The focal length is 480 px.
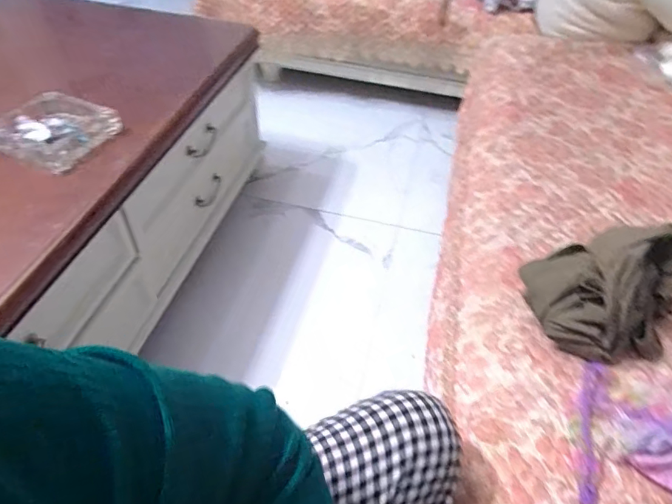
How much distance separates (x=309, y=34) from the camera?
167.3 centimetres

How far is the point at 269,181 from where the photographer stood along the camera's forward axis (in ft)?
4.931

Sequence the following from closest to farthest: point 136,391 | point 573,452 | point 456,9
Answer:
point 136,391 < point 573,452 < point 456,9

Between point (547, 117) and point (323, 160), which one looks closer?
point (547, 117)

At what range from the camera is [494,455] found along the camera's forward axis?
540 mm

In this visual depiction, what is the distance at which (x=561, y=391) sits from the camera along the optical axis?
583mm

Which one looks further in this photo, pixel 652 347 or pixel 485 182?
pixel 485 182

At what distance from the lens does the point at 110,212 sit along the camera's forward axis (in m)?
0.768

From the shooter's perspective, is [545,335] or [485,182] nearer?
[545,335]

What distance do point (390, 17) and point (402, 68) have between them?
0.197 m

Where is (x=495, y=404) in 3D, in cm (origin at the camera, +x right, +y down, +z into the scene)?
(19.6, 18.8, 58.2)

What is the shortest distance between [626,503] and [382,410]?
0.287 metres

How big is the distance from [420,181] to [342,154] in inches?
10.92

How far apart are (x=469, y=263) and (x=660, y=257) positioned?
263 mm

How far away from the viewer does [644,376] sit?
59.3 centimetres

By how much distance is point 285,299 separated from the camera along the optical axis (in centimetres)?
126.3

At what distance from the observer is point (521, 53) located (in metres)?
1.288

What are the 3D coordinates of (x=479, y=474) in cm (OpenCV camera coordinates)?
(16.1, 24.8, 52.8)

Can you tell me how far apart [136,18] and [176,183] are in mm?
543

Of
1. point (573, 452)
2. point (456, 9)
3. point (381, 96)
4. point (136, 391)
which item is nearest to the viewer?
point (136, 391)

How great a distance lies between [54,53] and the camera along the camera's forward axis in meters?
1.156

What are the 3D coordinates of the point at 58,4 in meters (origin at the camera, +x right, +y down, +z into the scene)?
(-0.707, -0.632, 1.238)

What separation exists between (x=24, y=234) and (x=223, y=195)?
0.604m
